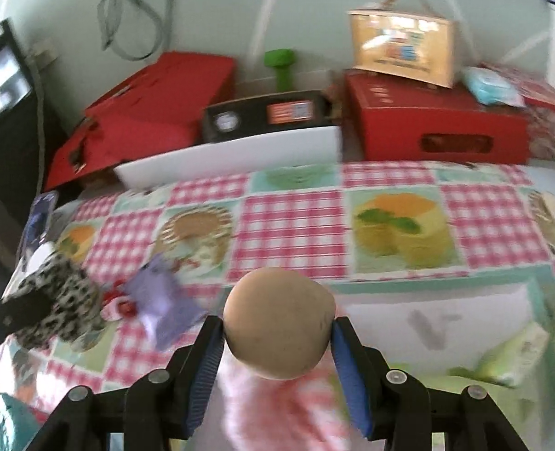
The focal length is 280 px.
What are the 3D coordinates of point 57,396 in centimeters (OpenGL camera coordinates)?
(-26.4, -19.6, -21.2)

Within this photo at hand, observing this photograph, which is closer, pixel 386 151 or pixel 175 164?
pixel 386 151

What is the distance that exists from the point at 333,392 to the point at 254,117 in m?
0.36

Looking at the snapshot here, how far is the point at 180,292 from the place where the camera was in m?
0.27

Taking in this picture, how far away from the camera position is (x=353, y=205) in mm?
313

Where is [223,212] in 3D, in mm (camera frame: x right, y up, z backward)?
(-67, 17, -351)

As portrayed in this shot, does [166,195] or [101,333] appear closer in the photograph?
[101,333]

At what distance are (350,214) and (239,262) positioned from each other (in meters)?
0.13

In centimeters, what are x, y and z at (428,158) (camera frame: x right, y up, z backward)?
(24.3, 11.2, -40.4)

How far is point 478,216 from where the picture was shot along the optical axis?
0.869ft

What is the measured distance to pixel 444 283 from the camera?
203 millimetres

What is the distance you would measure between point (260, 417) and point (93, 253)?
35.9cm

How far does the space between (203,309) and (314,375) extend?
0.460 feet

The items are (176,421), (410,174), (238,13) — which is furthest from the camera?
(238,13)

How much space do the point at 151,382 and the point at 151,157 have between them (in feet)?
1.51

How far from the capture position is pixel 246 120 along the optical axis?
39.7cm

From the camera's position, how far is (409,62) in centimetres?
41.8

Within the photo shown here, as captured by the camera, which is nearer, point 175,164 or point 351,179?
point 351,179

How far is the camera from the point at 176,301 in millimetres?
258

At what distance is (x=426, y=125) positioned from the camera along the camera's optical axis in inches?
15.15

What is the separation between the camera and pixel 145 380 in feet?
0.22

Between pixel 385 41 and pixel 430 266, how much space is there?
42.7 cm

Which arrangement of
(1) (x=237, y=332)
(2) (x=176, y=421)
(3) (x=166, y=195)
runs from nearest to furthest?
(2) (x=176, y=421) < (1) (x=237, y=332) < (3) (x=166, y=195)
